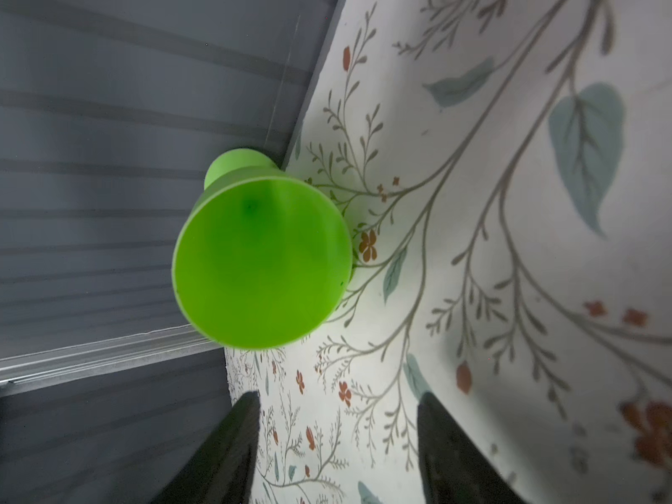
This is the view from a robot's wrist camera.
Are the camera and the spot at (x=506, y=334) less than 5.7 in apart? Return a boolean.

True

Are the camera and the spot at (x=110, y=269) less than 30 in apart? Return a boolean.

True

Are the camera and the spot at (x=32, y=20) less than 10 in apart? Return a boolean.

True

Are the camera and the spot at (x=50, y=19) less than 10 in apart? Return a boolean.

True

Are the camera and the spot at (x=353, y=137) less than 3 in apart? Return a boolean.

False

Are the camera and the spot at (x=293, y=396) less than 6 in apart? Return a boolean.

False

